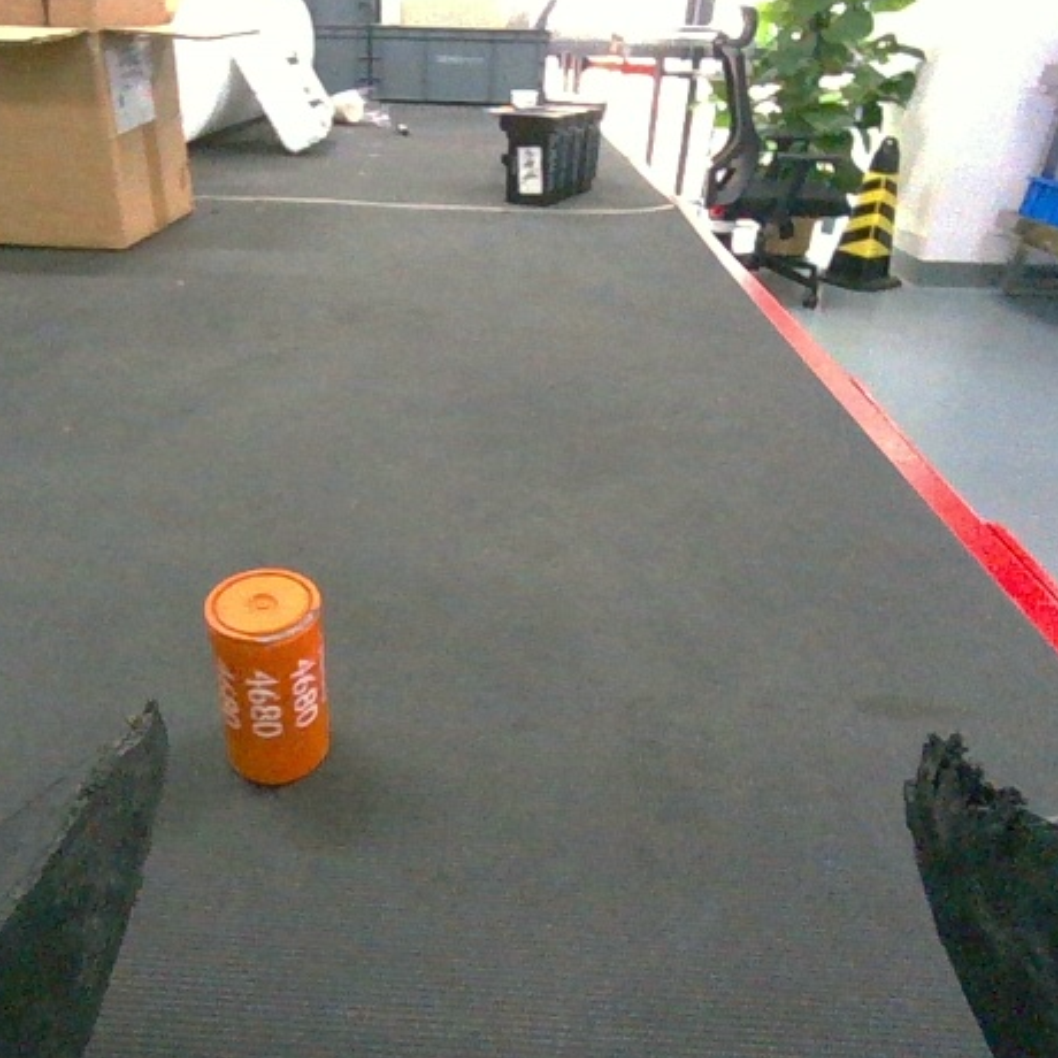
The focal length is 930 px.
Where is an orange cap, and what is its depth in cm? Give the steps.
Location: (265, 677)
Endpoints: (257, 568), (284, 785)
Apparent span = √((284 - 257)² + (785 - 568)²) = 219 px
Real span ≈ 9.2 cm
Depth = focal length × real span / apparent span = 930 × 9.2 / 219 = 39.1 cm
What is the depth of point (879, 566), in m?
0.557
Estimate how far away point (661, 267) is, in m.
1.158
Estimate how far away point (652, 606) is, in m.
0.515
